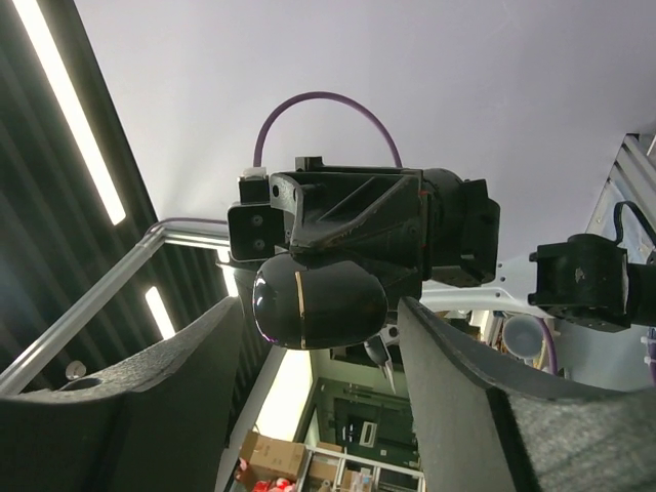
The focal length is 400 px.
Seen from the camera, of the spot at pixel x=258, y=384 and the glossy black egg-shaped case at pixel x=318, y=302 the further one is the spot at pixel x=258, y=384.
The scene depth at the spot at pixel x=624, y=99 is 0.6 m.
In this photo, of the spot at pixel x=119, y=337 and the spot at pixel x=499, y=152, the one closer to the camera is the spot at pixel x=499, y=152.
The segment joining the spot at pixel x=119, y=337 and the spot at pixel x=311, y=468 has a length of 2.3 m.
From where the picture was taken, the spot at pixel x=540, y=280 is about 0.4 m away.
The scene depth at the spot at pixel x=311, y=468 is 3.9 m.
